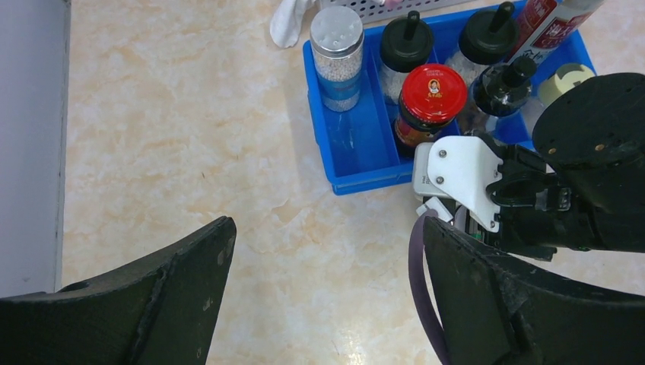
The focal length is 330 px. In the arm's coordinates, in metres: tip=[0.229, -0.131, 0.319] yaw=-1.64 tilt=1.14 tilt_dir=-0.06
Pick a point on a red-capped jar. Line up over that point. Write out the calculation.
Red-capped jar: at (433, 96)
Spot straight below the gripper: (335, 258)
Gap right in the picture: about 0.104 m
Gap up in the picture: about 0.155 m
Picture right, in the arm's axes = (cos(yaw), sin(yaw)) = (cos(-1.64), sin(-1.64)) = (-0.069, -0.998)
Picture up, in the arm's axes = (-sin(yaw), cos(yaw)) = (0.998, -0.069)
Move = gap right * picture right + gap up * picture up = 0.104 * (-0.069, -0.998) + 0.155 * (0.998, -0.069) = (0.148, -0.114) m
Goal = tip + move = (0.229, -0.131) + (0.148, -0.114) = (0.377, -0.245) m
Distance to move = sqrt(0.148^2 + (-0.114)^2) = 0.187 m
Lined up before moving (within 0.02 m)? 0.187 >= 0.02, so no
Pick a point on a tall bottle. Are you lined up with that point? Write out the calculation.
Tall bottle: at (500, 90)
Spot straight below the gripper: (335, 258)
Gap right in the picture: about 0.185 m
Gap up in the picture: about 0.172 m
Picture right, in the arm's axes = (cos(yaw), sin(yaw)) = (cos(-1.64), sin(-1.64)) = (-0.069, -0.998)
Picture up, in the arm's axes = (-sin(yaw), cos(yaw)) = (0.998, -0.069)
Move = gap right * picture right + gap up * picture up = 0.185 * (-0.069, -0.998) + 0.172 * (0.998, -0.069) = (0.159, -0.196) m
Goal = tip + move = (0.229, -0.131) + (0.159, -0.196) = (0.388, -0.327) m
Distance to move = sqrt(0.159^2 + (-0.196)^2) = 0.252 m
Lined up (within 0.02 m)? 0.252 >= 0.02, so no
